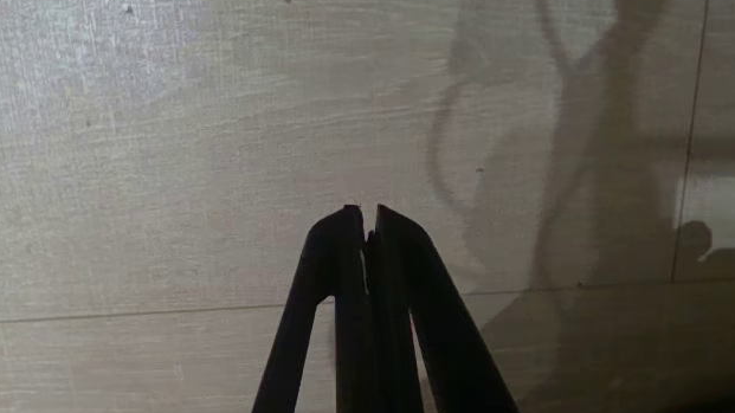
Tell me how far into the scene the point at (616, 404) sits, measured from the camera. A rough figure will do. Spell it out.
five hundred one millimetres
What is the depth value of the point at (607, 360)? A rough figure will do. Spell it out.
four hundred ninety-one millimetres
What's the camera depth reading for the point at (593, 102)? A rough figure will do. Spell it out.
four hundred thirty-seven millimetres
